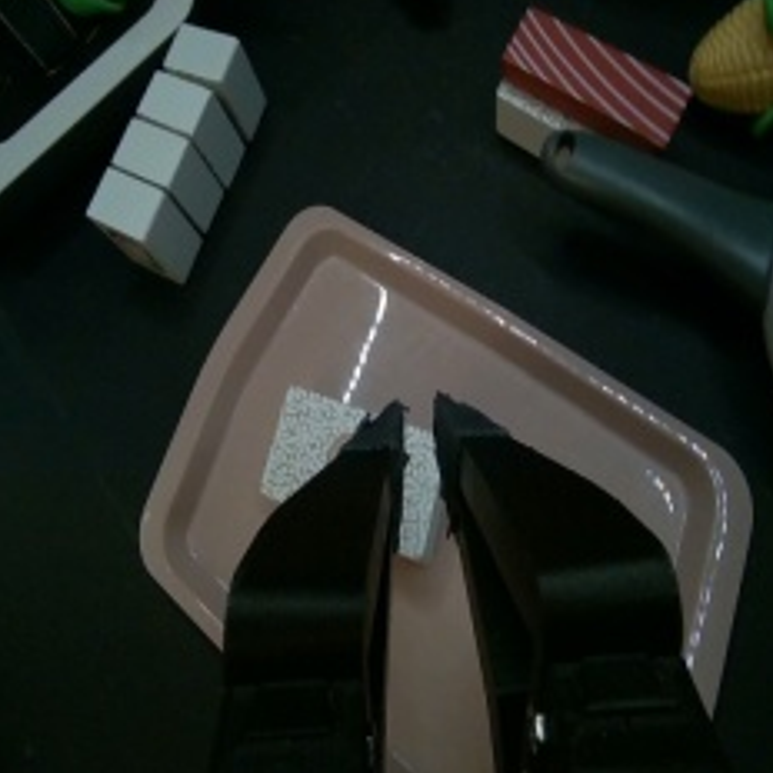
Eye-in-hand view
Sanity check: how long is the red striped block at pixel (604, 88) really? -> Around 0.075 m, longest side.
